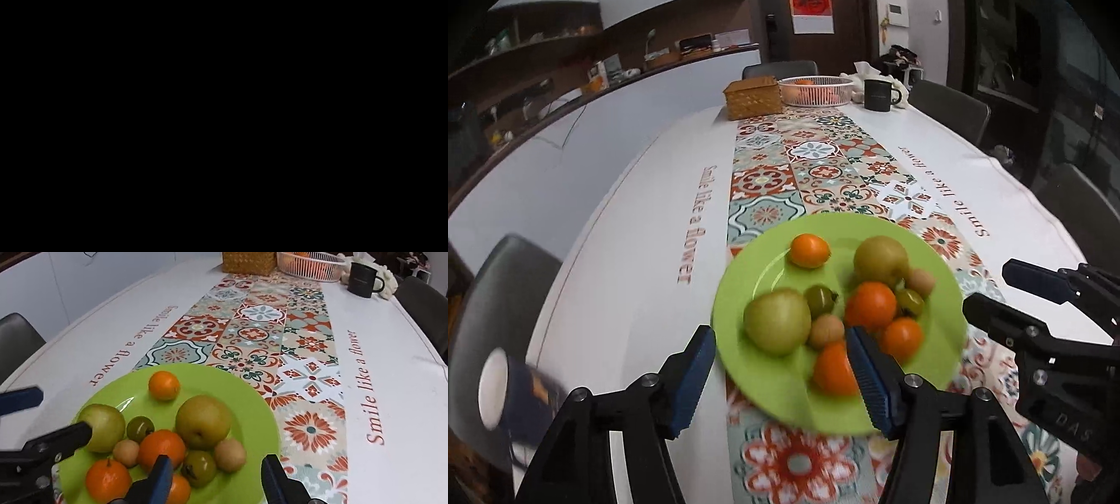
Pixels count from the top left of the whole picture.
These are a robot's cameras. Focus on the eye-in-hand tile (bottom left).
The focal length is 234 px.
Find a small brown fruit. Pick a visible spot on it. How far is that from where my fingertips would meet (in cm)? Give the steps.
Where the fingertips would meet: at (218, 462), depth ≈ 12.9 cm
Small brown fruit: at (231, 454), depth ≈ 18.4 cm
Forward = object depth − fingertip depth = 18.4 − 12.9 = 5.5 cm
Right of the fingertips ≈ 1.0 cm
Down from the fingertips ≈ 0.9 cm
Distance = √(forward² + right² + down²) = √(5.5² + 1.0² + 0.9²) = 5.7 cm
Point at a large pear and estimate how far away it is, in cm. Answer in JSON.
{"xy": [203, 416], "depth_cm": 19.3}
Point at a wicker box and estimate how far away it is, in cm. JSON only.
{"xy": [248, 257], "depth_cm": 62.8}
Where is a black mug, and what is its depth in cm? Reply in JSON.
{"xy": [363, 280], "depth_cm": 52.5}
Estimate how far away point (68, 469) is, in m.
0.184
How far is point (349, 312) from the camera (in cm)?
45.9
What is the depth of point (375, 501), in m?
0.167
